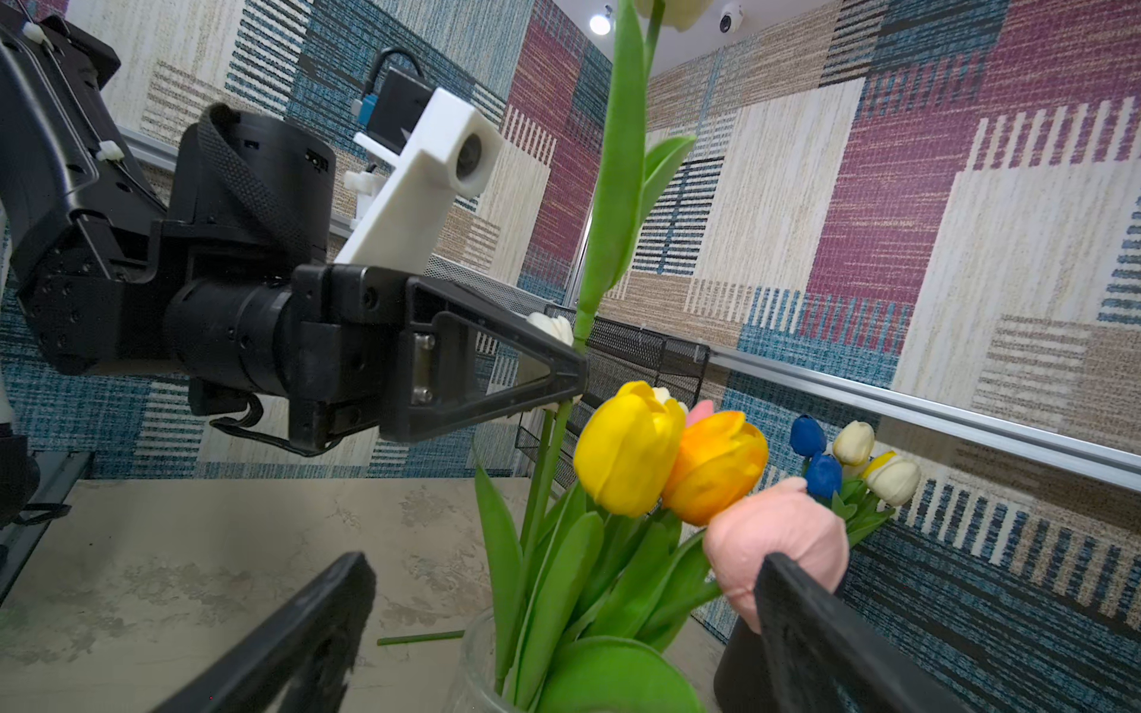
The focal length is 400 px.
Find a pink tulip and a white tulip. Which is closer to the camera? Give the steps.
Pink tulip: at (778, 521), depth: about 12.5 cm
White tulip: at (853, 444), depth: about 42.4 cm
Depths: 12.5 < 42.4
Closer: pink tulip
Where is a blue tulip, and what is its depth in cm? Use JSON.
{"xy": [806, 439], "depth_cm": 43.6}
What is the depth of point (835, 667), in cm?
6.9
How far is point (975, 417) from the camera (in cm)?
42.3
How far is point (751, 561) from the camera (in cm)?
12.4
